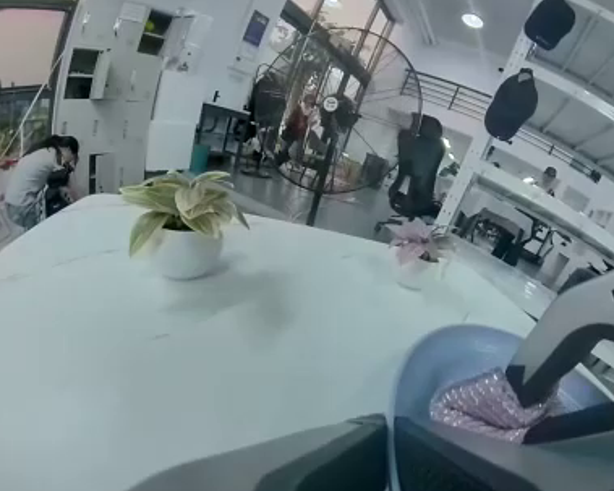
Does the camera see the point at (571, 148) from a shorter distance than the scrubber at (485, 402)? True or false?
false
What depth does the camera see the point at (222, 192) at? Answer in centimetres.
around 19.5 cm
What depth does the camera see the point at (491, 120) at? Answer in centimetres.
around 65.7 cm
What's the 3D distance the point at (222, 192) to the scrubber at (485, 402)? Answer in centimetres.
around 22.0 cm
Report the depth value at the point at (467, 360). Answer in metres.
around 0.148 m
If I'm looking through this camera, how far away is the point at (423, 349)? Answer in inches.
around 5.2 in
